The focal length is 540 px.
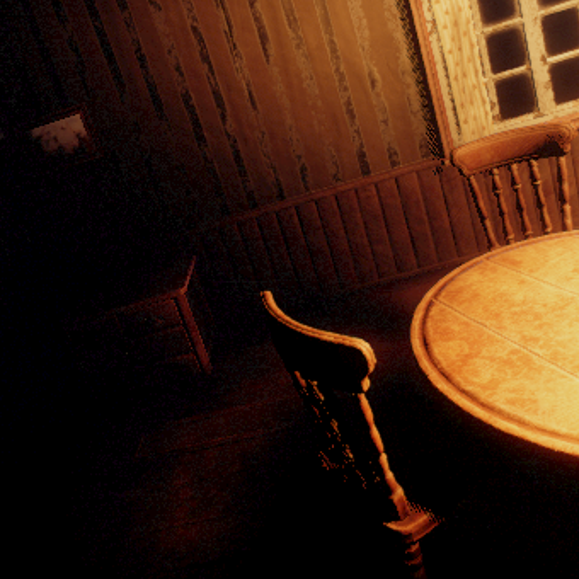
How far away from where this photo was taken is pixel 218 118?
3861 millimetres

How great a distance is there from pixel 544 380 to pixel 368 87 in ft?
8.58

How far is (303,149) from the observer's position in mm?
3994

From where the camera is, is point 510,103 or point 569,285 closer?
point 569,285

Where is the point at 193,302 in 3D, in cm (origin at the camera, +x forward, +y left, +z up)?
(416, 74, -8)

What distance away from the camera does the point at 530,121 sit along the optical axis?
3936mm

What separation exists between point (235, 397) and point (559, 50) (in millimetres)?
17398

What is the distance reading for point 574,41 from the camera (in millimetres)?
17088

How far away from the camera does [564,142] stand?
2814 millimetres

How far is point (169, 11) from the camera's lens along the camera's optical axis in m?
3.51

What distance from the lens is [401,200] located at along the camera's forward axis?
416 cm

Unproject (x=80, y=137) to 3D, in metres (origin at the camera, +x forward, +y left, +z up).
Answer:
(3.84, 1.58, 1.14)

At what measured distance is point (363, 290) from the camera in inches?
175

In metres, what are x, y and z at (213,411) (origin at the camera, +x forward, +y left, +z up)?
(3.58, 0.49, -0.74)

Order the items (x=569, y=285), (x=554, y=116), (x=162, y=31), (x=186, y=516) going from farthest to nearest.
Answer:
(x=554, y=116) → (x=162, y=31) → (x=186, y=516) → (x=569, y=285)

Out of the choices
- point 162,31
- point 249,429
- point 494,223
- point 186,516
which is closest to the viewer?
point 186,516

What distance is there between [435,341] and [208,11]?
2.75 metres

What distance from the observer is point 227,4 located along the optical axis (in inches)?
138

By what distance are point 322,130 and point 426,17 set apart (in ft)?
3.39

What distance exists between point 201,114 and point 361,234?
60.0 inches

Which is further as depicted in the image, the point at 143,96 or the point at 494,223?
the point at 494,223

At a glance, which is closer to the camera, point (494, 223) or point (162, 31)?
point (162, 31)

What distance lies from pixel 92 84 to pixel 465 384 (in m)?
3.23
